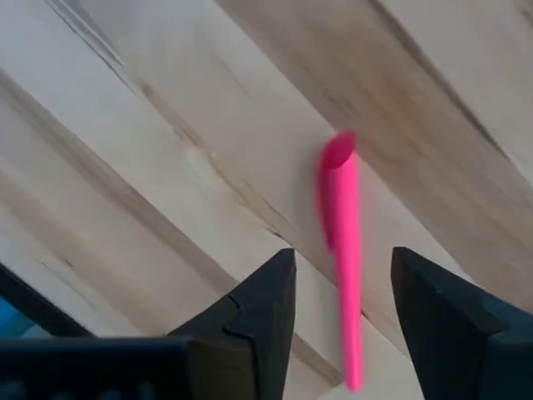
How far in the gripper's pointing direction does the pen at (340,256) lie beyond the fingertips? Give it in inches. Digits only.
2.0
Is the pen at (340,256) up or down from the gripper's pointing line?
down
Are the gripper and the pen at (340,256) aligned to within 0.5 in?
no
